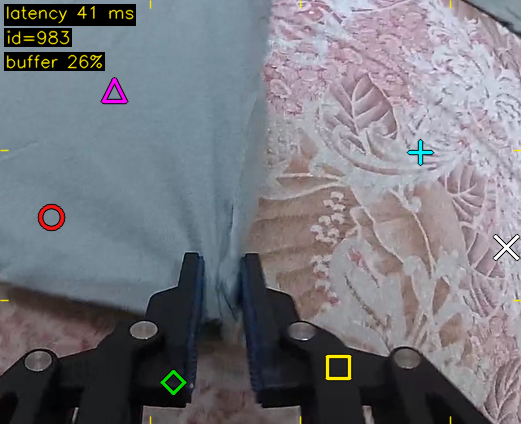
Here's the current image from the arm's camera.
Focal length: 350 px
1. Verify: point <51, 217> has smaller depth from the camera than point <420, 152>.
Yes
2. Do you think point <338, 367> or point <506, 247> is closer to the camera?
point <338, 367>
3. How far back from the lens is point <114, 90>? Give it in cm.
17
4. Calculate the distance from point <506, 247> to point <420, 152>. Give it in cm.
7
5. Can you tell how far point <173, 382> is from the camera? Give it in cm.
7
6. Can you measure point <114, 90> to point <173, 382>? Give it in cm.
16
